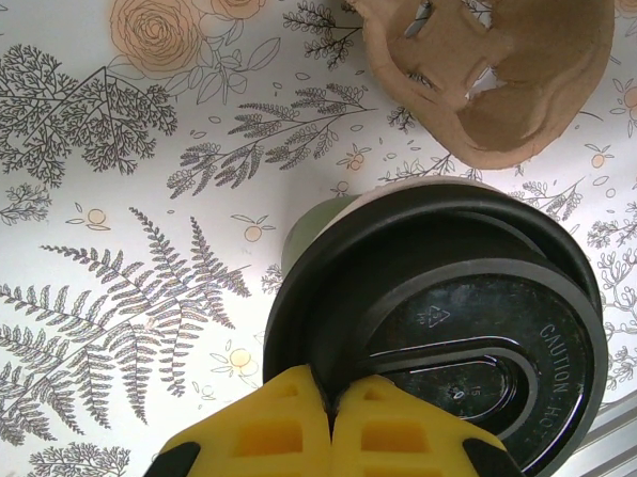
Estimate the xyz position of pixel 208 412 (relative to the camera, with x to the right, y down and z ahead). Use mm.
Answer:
(-59, 94, 223)

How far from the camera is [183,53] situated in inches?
7.59

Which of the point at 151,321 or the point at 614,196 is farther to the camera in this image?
the point at 614,196

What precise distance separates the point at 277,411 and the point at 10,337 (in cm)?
18.7

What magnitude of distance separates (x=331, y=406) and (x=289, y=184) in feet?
0.492

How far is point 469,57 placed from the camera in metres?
0.216

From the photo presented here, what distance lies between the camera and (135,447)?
21.7cm

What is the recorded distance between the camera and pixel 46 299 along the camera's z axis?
19.8cm

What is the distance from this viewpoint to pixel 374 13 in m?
0.164

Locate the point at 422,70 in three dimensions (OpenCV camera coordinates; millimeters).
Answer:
(53, -85, 211)

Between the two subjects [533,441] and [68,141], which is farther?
[68,141]

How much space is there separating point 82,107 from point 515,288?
19.3 centimetres

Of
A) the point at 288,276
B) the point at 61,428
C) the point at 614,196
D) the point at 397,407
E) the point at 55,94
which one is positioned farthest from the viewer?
the point at 614,196

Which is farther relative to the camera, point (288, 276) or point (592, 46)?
point (592, 46)

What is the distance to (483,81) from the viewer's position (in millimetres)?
221

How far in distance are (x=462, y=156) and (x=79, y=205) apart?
0.176m

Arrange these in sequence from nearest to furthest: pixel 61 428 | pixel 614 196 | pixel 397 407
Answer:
pixel 397 407 < pixel 61 428 < pixel 614 196

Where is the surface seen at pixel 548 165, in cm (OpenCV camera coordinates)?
(13.5, -4.2, 24.0)

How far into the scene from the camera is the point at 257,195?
0.210m

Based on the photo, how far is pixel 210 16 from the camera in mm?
193

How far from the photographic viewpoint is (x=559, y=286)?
86mm

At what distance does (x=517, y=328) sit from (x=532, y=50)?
17.8cm
